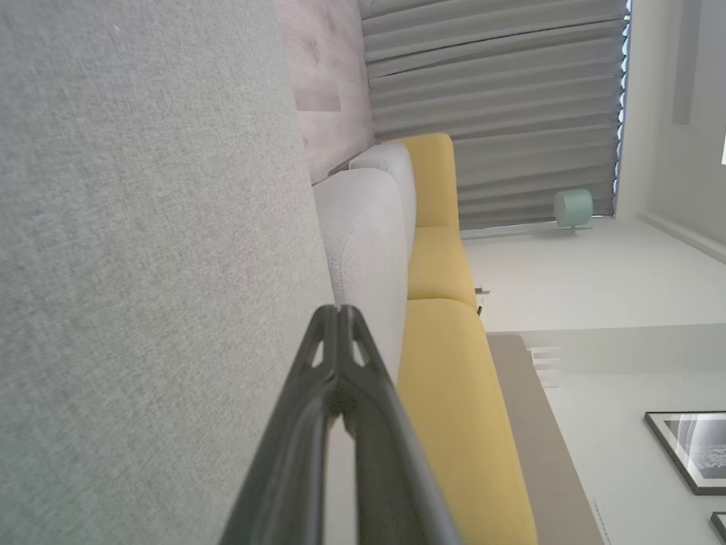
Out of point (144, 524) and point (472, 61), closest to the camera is point (144, 524).
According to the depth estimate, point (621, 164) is 3.33 metres from the camera.
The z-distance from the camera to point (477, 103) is 3.33 metres.
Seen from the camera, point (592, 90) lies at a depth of 3.19 metres.
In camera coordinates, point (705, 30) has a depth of 2.61 metres.
